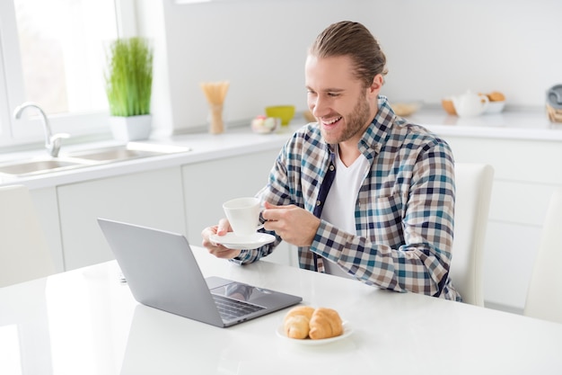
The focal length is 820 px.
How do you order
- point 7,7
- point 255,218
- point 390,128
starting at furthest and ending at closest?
point 7,7, point 390,128, point 255,218

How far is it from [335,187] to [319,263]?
196 millimetres

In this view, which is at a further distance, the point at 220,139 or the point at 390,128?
the point at 220,139

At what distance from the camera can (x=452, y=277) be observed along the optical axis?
1.96m

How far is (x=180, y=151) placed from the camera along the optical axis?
3234mm

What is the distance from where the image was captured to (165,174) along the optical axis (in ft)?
10.1

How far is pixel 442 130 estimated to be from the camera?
3529 millimetres

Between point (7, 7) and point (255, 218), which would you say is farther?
point (7, 7)

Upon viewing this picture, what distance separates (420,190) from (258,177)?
66.0 inches

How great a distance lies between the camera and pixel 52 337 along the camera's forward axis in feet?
4.98

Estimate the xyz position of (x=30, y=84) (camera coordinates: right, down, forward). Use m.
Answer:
(-1.05, -0.43, 3.45)

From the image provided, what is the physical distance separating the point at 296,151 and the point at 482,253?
541mm

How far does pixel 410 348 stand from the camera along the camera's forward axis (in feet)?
4.45

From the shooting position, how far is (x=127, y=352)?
142cm

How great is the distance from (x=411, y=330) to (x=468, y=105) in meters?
2.47

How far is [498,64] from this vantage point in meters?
3.96

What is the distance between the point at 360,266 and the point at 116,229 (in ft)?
1.62

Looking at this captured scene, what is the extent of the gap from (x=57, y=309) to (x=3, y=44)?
1.92 meters

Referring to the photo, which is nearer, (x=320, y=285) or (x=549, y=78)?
(x=320, y=285)

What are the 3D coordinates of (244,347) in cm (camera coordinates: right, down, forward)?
(-6, 27, 140)

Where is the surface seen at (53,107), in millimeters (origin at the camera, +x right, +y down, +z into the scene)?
(-993, -349, 3570)

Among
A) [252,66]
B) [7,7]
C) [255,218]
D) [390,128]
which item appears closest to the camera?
[255,218]

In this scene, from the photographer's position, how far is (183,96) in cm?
370
